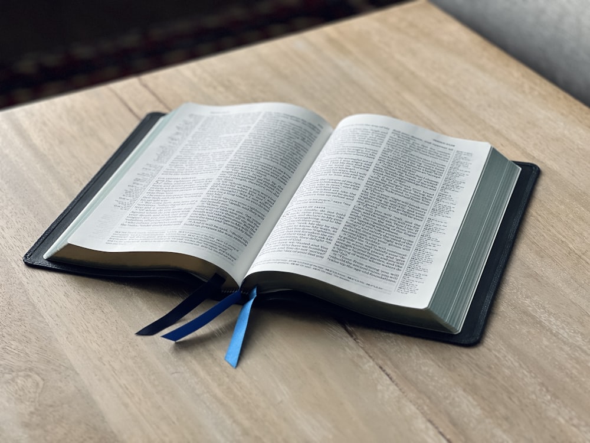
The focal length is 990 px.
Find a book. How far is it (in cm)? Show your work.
Pixel: (304, 212)
Opposite edges: (77, 198), (516, 227)
Apparent size = √((516 - 77)² + (227 - 198)²) = 440 px
Physical size ≈ 30.2 cm
Depth = focal length × physical size / apparent size = 990 × 30.2 / 440 = 68.0 cm
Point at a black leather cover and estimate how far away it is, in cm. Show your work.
Pixel: (292, 296)
Opposite edges: (51, 225), (501, 275)
Apparent size = √((501 - 51)² + (275 - 225)²) = 453 px
Physical size ≈ 30.9 cm
Depth = focal length × physical size / apparent size = 990 × 30.9 / 453 = 67.5 cm
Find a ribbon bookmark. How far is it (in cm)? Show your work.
Pixel: (184, 306)
Opposite edges: (138, 335), (223, 278)
Apparent size = √((223 - 138)² + (335 - 278)²) = 102 px
Physical size ≈ 6.7 cm
Depth = focal length × physical size / apparent size = 990 × 6.7 / 102 = 65.0 cm
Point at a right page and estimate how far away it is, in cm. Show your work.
Pixel: (377, 212)
Opposite edges: (261, 288), (485, 143)
Apparent size = √((485 - 261)² + (288 - 143)²) = 267 px
Physical size ≈ 18.0 cm
Depth = focal length × physical size / apparent size = 990 × 18.0 / 267 = 66.7 cm
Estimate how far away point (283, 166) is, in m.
0.723
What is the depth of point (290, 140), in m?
0.744
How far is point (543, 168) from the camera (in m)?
0.736
